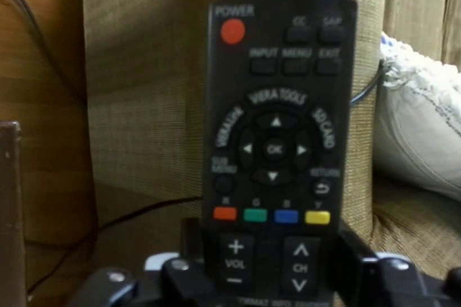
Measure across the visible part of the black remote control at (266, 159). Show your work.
Actual span ≈ 4.7 cm
Edges: (204, 156), (344, 163)
Apparent span = √((344 - 204)² + (163 - 156)²) = 140 px
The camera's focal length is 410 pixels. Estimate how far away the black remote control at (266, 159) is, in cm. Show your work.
Depth = focal length × actual span / apparent span = 410 × 4.7 / 140 = 13.8 cm
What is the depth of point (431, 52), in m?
0.966
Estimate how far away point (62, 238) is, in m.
1.015
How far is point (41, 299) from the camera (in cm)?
100.8
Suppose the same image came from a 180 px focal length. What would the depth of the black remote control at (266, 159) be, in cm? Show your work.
Depth = focal length × actual span / apparent span = 180 × 4.7 / 140 = 6.0 cm
